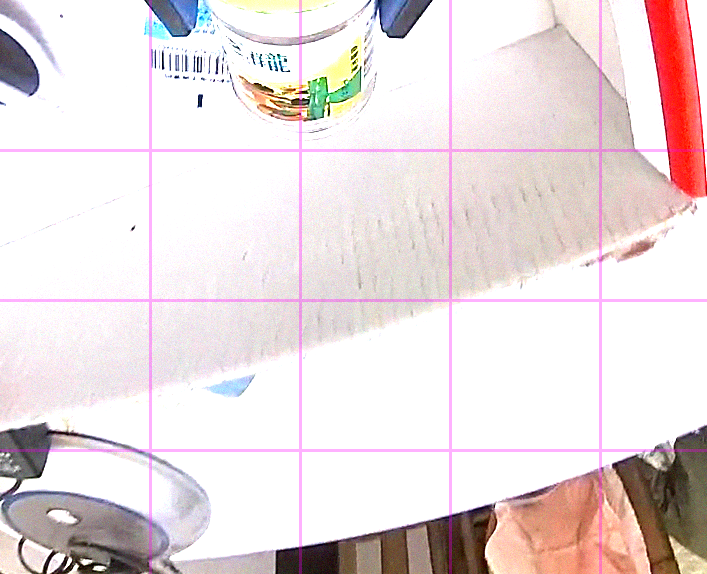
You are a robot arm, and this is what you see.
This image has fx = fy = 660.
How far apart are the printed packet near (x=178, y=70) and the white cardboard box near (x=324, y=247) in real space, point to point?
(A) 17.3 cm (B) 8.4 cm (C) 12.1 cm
(B)
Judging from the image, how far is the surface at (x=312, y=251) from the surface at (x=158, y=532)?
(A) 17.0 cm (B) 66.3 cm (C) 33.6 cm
(C)
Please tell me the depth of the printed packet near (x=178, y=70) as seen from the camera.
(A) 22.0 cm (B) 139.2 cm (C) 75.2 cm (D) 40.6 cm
(A)
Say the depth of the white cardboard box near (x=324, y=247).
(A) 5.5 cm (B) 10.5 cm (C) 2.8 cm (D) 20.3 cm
(D)
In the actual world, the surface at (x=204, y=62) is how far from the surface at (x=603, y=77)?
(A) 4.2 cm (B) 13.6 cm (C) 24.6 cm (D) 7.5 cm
(B)
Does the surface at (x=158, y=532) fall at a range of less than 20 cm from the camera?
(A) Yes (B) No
(B)
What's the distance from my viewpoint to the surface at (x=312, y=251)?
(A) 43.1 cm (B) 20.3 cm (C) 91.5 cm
(B)
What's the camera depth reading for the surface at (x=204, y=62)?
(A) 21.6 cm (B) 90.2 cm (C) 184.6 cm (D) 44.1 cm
(A)
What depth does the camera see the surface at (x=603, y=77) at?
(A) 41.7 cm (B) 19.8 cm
(B)
